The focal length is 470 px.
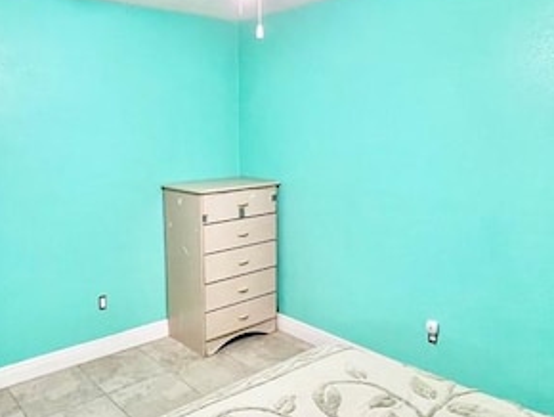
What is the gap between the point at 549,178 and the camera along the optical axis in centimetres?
226

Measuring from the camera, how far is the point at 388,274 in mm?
2888

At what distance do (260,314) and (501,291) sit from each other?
63.1 inches

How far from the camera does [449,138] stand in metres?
2.55

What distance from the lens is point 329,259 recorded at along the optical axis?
318 cm

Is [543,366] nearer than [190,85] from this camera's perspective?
Yes

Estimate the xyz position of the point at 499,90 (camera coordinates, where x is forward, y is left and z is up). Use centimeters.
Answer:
(235, -103, 55)

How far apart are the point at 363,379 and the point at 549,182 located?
4.18ft

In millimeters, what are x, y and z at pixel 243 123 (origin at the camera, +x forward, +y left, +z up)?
(3617, 279, 646)

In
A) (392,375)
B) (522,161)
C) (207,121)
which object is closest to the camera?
(392,375)

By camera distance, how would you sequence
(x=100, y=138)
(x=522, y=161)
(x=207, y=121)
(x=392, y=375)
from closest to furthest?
(x=392, y=375)
(x=522, y=161)
(x=100, y=138)
(x=207, y=121)

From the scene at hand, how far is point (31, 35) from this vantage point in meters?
2.54

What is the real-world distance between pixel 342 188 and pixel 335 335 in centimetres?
100

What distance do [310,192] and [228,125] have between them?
0.87m

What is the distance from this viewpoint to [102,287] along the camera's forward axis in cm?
302

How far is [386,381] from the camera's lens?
5.71 feet

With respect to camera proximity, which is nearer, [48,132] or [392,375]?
[392,375]

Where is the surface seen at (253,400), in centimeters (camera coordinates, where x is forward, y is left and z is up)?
(159, 9, -65)

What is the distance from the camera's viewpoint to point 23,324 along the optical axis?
2.69 metres

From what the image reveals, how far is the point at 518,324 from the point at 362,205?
1030 mm

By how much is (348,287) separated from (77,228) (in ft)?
5.81

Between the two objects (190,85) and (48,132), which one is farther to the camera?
(190,85)

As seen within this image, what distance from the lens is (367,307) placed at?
3.01 meters
